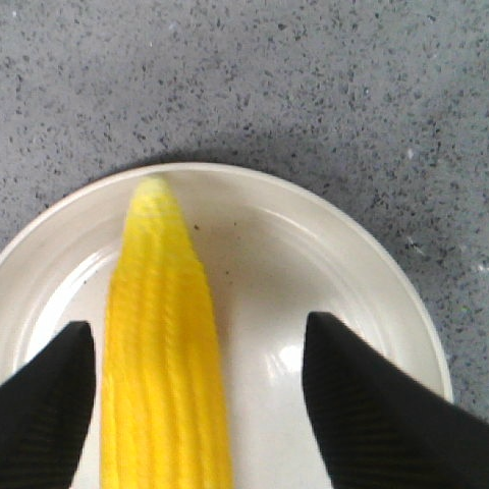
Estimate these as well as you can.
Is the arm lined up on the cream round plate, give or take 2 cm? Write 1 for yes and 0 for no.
0
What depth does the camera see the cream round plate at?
20.9 cm, roughly.
